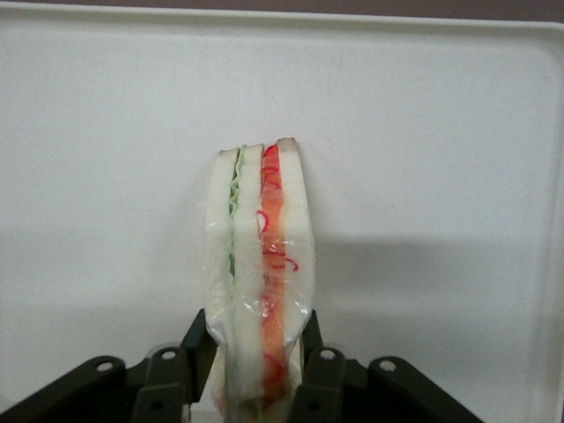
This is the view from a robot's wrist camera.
Distance and direction, both horizontal and vertical, from the gripper's aim to the tray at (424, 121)? No need to be exact.
=> 97 mm to the right, then 101 mm up
how far is the tray in front of gripper along the direction its pointing
No need to be exact.
=> 60 mm
